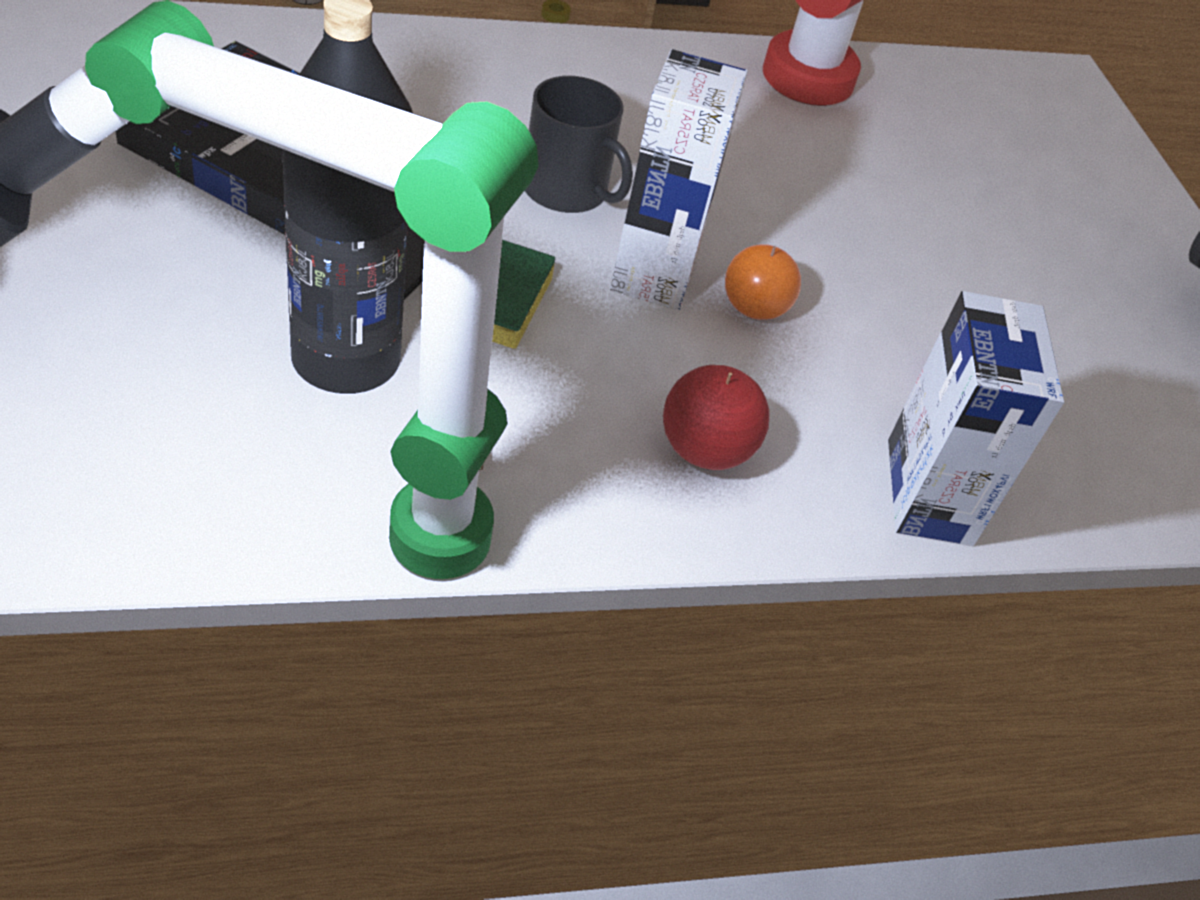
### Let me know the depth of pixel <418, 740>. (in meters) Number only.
1.738

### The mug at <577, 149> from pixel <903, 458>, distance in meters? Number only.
0.404

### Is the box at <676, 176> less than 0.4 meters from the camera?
No

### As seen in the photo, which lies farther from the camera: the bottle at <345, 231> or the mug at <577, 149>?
mug

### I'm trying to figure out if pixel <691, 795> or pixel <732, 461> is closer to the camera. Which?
pixel <732, 461>

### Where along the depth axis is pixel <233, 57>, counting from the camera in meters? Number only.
0.762

